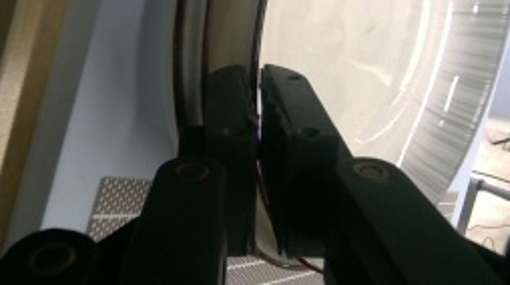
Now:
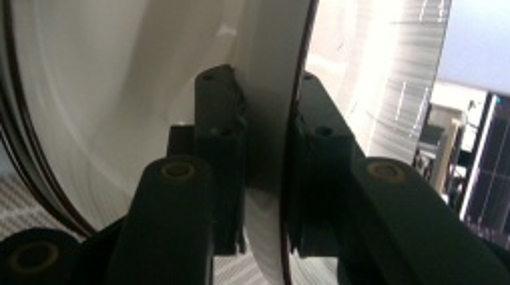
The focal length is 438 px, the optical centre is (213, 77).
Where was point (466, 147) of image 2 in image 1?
out of view
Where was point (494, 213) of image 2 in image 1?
out of view
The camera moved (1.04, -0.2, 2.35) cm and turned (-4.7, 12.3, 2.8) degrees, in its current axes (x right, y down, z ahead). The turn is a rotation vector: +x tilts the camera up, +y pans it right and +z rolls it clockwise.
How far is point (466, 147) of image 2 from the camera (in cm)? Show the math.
In image 1: out of view, so can't triangulate
Estimated depth ≈ 186.0 cm
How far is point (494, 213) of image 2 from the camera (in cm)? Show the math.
In image 1: out of view, so can't triangulate
Estimated depth ≈ 179.7 cm
